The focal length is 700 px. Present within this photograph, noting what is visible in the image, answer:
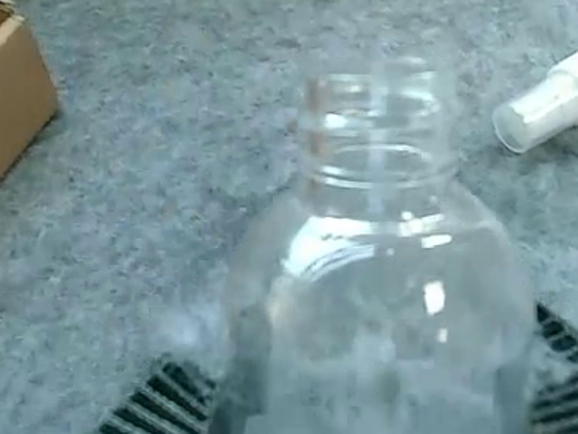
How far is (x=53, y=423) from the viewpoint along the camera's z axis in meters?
0.189

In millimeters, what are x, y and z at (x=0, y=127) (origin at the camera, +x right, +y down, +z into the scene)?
(-93, -29, 229)

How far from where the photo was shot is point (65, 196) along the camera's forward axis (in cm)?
23.3

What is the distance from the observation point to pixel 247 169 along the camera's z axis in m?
0.234

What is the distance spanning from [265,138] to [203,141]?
2.2 cm

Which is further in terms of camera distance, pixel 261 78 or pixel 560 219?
pixel 261 78

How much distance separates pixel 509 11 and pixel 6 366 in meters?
0.216

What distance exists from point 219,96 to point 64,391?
0.379ft

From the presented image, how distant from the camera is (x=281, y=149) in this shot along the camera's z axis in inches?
9.37

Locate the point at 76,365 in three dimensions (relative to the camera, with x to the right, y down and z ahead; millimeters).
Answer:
(-60, 42, 198)

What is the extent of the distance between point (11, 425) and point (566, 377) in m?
0.147

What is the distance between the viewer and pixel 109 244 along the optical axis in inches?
8.69

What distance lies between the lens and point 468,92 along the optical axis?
0.810ft

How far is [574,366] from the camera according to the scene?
0.107 meters

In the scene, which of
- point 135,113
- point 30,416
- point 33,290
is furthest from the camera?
point 135,113

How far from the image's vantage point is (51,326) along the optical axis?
20.6 centimetres

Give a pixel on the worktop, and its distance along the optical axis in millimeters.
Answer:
(191,81), 260 millimeters

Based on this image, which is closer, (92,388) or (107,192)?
(92,388)
